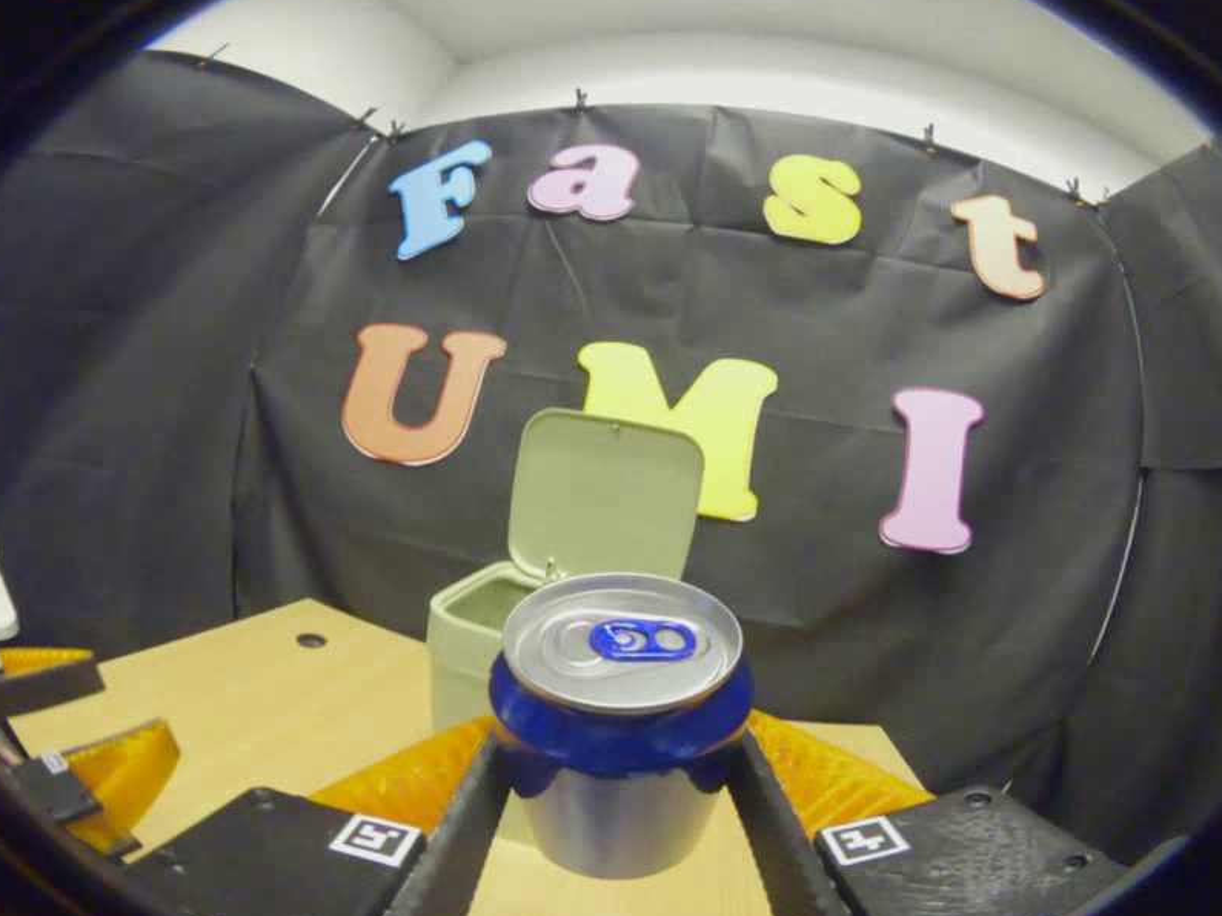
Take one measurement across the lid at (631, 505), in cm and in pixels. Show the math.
Real span ≈ 19.5 cm
Endpoints: (514, 489), (695, 514)
Span in pixels = √((695 − 514)² + (514 − 489)²) = 183 px
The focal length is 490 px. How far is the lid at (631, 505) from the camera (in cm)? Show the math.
Depth = focal length × real span ÷ span in pixels = 490 × 19.5 ÷ 183 = 52.2 cm
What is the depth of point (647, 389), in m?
0.849
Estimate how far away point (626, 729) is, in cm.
9.0
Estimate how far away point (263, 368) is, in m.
0.829
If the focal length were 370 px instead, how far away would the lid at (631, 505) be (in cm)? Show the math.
Depth = focal length × real span ÷ span in pixels = 370 × 19.5 ÷ 183 = 39.4 cm
